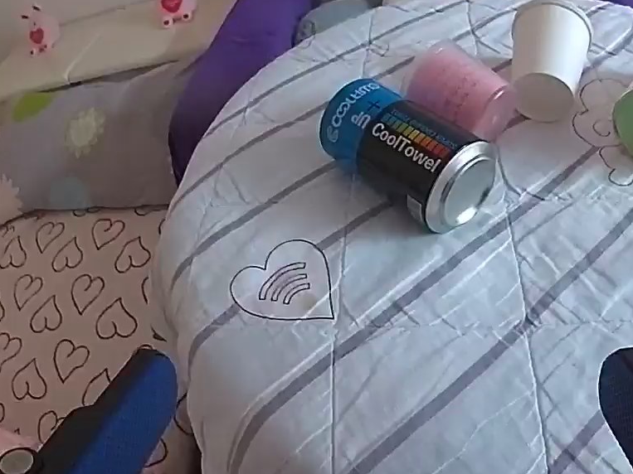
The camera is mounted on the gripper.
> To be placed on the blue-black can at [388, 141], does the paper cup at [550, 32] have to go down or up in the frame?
down
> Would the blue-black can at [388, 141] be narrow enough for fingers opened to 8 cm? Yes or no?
Yes.
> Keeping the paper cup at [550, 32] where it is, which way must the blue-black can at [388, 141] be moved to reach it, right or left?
right
